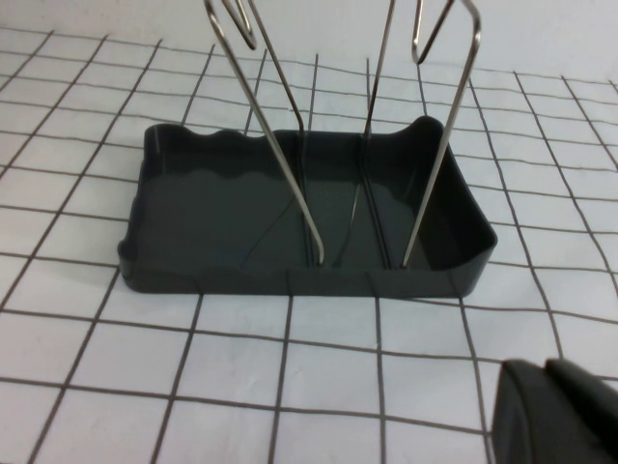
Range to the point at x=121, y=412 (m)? Around 0.274 m.
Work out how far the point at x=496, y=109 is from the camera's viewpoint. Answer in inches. Around 20.6 in.
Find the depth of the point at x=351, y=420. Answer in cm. Around 28.4 cm.
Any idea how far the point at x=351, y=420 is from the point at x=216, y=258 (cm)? Around 12.8 cm.
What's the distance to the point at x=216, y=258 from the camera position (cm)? Around 35.3 cm.
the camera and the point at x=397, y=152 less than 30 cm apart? Nope.
